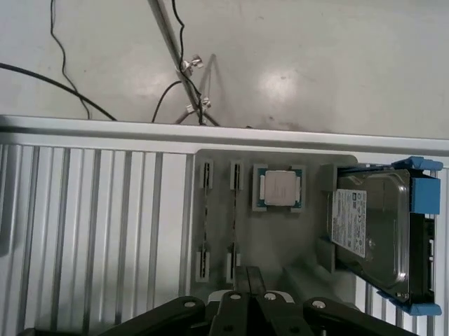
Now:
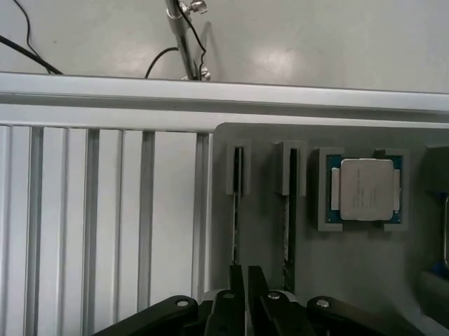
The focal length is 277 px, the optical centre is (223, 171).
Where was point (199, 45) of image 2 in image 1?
[205, 74]
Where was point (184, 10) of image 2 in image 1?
[187, 66]
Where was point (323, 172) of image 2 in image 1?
[256, 177]
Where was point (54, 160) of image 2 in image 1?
[105, 168]
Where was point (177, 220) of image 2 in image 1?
[174, 204]
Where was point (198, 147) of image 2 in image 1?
[187, 162]
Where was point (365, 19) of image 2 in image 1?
[351, 51]
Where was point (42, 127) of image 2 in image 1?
[100, 150]
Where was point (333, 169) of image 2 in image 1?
[261, 176]
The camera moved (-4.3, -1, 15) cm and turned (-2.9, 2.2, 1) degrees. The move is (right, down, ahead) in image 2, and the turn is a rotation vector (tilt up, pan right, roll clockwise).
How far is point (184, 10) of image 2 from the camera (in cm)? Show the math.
Match in image 1: (187, 66)
Lens distortion: small
Corrected for the turn = (187, 66) rotated by (2.9, -2.2, -1) degrees = (173, 50)
Shift in y = 50 - 10 = 40 px
Pixels from centre = 50 - 171 = -121 px
Depth = (focal length * move down - pixels from centre * move ahead) / shift = (277 * (-1) - (-121) * 15) / 40 = (-277 - (-1815)) / 40 = 1538 / 40 = 38.5 cm
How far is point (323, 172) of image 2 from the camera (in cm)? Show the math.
Match in image 1: (256, 177)
Lens distortion: small
Corrected for the turn = (256, 177) rotated by (2.9, -2.2, -1) degrees = (245, 162)
Shift in x = 245 - 323 = -78 px
Pixels from centre = 245 - 223 = 22 px
Depth = (focal length * move right - pixels from centre * move ahead) / shift = (277 * (-4.3) - 22 * 15) / (-78) = (-1191.1 - 330) / (-78) = -1521.1 / (-78) = 19.5 cm
